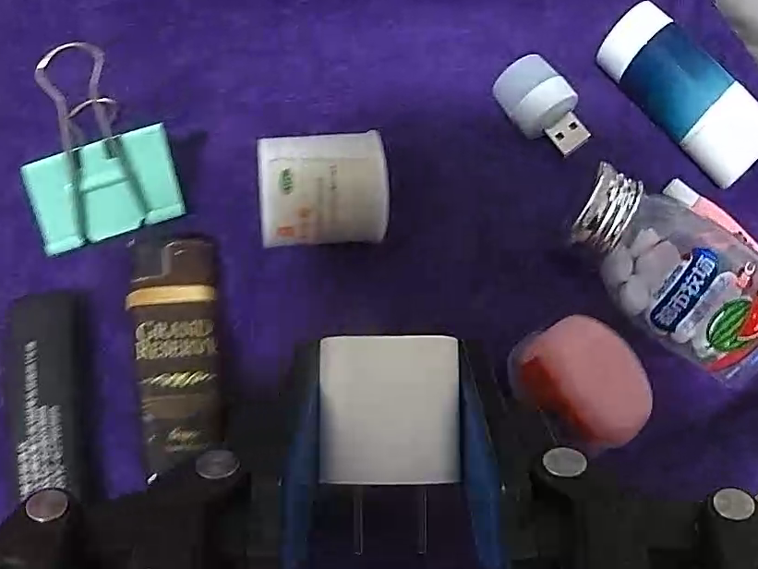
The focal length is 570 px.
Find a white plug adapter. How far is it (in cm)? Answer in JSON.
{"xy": [388, 420], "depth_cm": 9.8}
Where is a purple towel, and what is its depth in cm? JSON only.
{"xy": [360, 14], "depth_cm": 19.8}
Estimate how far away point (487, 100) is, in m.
0.196
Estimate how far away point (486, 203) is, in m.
0.174
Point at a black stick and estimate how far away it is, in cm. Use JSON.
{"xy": [46, 402], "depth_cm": 11.1}
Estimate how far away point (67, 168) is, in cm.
13.3
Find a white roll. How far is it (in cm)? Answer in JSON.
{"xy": [323, 189], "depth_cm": 13.7}
